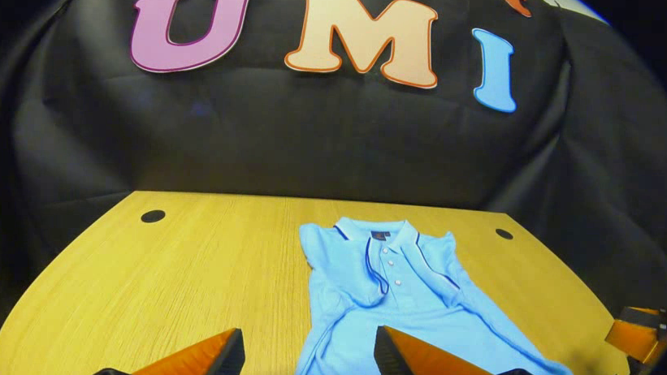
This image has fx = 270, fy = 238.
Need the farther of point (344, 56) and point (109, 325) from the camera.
Point (344, 56).
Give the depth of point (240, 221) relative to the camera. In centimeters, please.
45.9 cm.
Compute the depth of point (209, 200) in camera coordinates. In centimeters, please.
52.6 cm.
